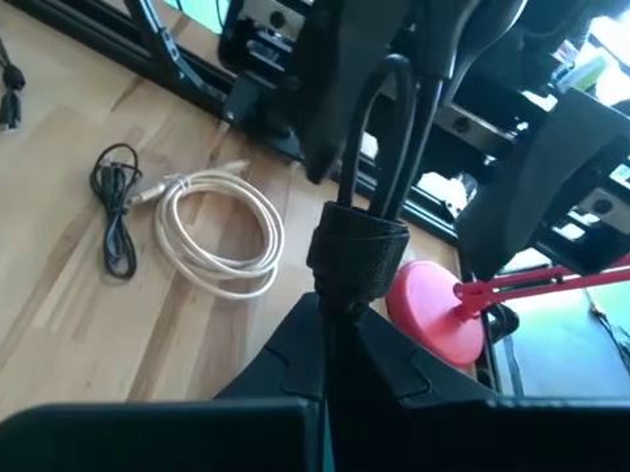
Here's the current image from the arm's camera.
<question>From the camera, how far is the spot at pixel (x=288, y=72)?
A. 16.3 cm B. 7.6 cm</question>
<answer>A</answer>
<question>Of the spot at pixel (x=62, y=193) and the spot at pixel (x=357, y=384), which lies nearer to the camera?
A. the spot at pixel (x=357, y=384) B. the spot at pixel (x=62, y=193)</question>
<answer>A</answer>
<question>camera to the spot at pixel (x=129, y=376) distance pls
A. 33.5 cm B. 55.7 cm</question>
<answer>A</answer>
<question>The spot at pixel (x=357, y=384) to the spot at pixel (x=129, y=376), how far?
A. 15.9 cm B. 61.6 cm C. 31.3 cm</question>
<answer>C</answer>
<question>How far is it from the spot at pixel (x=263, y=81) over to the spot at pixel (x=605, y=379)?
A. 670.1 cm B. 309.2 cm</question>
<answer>B</answer>
